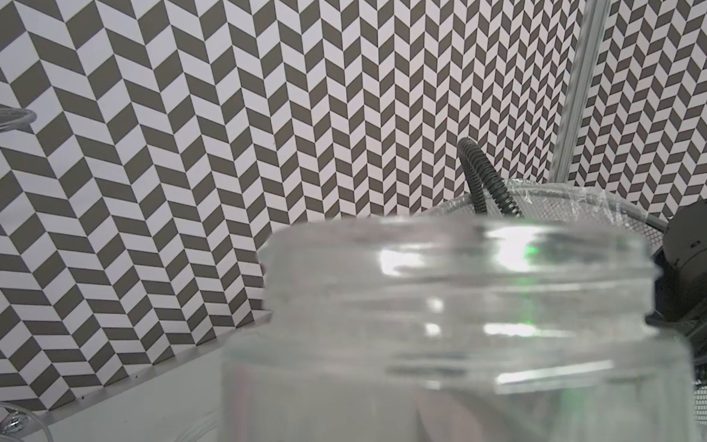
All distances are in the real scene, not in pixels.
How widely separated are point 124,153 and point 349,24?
0.259 metres

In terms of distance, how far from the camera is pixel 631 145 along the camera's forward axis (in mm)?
674

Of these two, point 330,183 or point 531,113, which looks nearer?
point 330,183

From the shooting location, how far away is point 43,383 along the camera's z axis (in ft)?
1.596

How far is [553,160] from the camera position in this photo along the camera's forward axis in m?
0.755

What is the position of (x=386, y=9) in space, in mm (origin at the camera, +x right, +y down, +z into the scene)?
(44, -231, 479)

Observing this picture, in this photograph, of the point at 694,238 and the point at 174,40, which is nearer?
the point at 694,238

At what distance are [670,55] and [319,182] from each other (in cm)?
59.9

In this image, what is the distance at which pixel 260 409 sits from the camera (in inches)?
2.75

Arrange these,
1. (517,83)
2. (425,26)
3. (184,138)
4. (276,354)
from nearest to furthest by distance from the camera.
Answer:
(276,354), (184,138), (425,26), (517,83)

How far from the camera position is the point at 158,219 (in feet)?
1.535

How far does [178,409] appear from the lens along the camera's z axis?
48.3 centimetres

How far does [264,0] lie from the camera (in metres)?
0.422

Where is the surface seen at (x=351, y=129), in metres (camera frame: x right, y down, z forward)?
(0.004, -0.107, 0.524)

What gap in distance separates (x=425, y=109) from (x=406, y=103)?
0.034 meters

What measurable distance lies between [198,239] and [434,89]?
0.349 metres

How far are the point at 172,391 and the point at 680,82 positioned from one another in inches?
33.01

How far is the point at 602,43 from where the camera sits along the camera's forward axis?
26.61 inches

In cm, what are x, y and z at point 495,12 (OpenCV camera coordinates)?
(20.4, -27.5, 54.7)

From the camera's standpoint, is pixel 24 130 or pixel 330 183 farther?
pixel 330 183

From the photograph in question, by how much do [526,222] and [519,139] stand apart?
682 mm

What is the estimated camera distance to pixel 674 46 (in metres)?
0.573

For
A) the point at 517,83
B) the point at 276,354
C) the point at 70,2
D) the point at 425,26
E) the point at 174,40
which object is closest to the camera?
the point at 276,354
